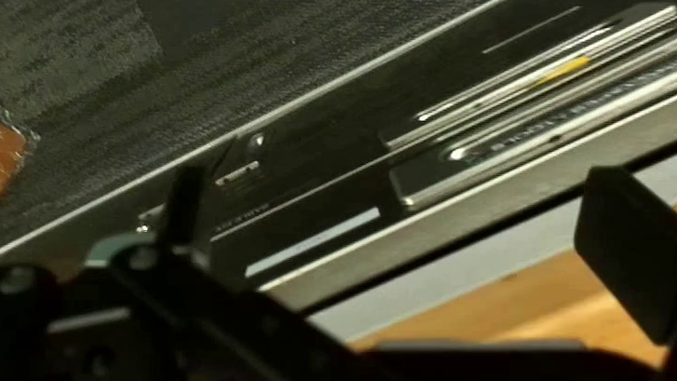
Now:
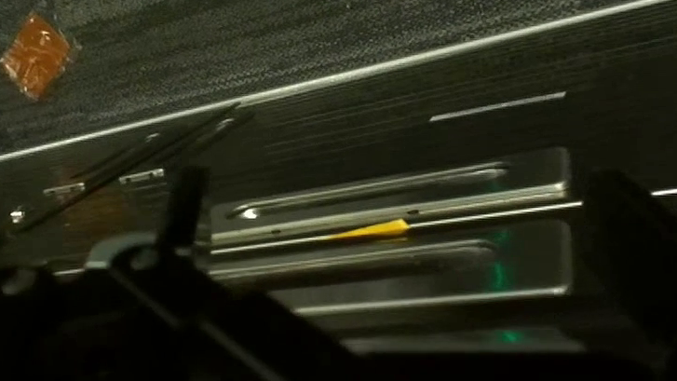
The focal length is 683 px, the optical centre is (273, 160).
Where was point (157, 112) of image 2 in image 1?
[128, 179]
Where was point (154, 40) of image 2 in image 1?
[115, 113]
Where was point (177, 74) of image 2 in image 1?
[144, 139]
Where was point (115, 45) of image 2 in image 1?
[75, 127]
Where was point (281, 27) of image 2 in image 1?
[238, 73]
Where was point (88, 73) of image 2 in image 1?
[51, 161]
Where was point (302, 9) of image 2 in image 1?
[253, 53]
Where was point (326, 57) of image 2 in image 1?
[284, 89]
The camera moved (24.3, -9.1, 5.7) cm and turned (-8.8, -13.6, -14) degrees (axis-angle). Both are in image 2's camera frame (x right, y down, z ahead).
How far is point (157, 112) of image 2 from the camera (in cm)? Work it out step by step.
In image 1: (128, 179)
Lens distortion: small
Corrected for the turn = (128, 179) rotated by (8.8, 13.6, 14) degrees = (303, 59)
Parallax in x = 303 - 157 = 146 px
Pixels from centre = 303 - 273 = 30 px
Depth = (focal length · move right - pixels from centre · move ahead) / parallax = (683 · 24.3 - 30 · 5.7) / 146 = (16596.9 - 171) / 146 = 16425.9 / 146 = 112.5 cm
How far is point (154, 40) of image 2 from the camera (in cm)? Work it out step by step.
In image 1: (115, 113)
Lens distortion: small
Corrected for the turn = (115, 113) rotated by (8.8, 13.6, 14) degrees = (306, -9)
Parallax in x = 306 - 154 = 152 px
Pixels from centre = 306 - 273 = 33 px
Depth = (focal length · move right - pixels from centre · move ahead) / parallax = (683 · 24.3 - 33 · 5.7) / 152 = (16596.9 - 188.1) / 152 = 16408.8 / 152 = 108.0 cm
